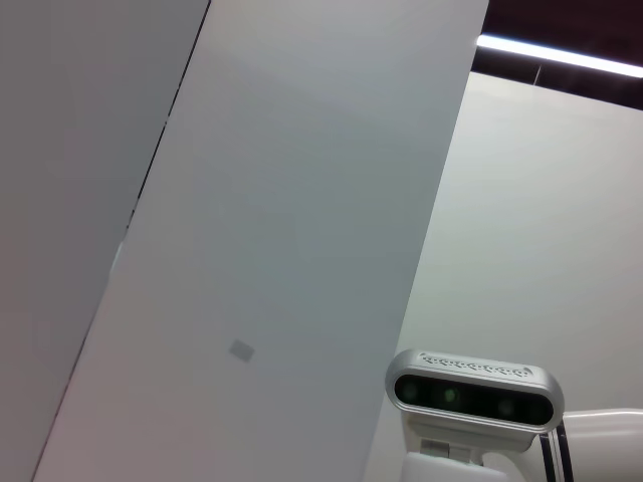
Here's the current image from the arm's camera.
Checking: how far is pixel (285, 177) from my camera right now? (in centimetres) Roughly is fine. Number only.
86
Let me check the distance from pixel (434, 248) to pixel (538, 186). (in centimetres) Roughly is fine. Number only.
50
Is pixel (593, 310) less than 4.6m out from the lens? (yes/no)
Yes
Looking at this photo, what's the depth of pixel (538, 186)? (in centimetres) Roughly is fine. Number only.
242
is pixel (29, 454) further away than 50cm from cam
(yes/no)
Yes
